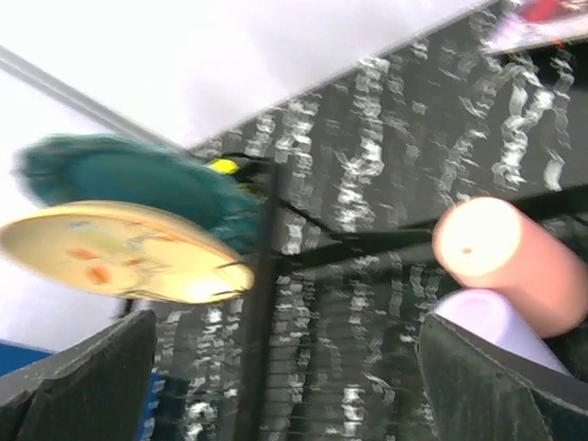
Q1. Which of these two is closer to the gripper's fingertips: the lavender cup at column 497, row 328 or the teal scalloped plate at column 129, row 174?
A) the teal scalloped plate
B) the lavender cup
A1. B) the lavender cup

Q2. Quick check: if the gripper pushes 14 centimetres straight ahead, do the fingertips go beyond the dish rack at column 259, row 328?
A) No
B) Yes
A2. B) Yes

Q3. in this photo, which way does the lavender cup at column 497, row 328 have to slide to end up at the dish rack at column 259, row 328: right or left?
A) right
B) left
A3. B) left

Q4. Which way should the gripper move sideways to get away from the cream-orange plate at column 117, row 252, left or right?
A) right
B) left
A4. A) right

